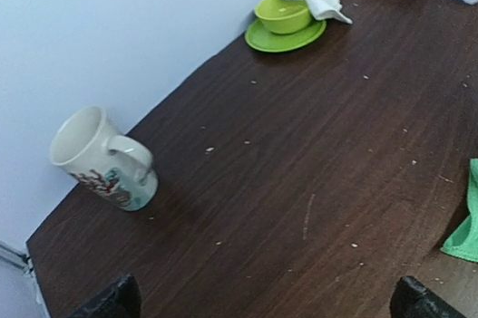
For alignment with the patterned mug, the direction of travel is left.
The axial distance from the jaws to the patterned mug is 216 millimeters.
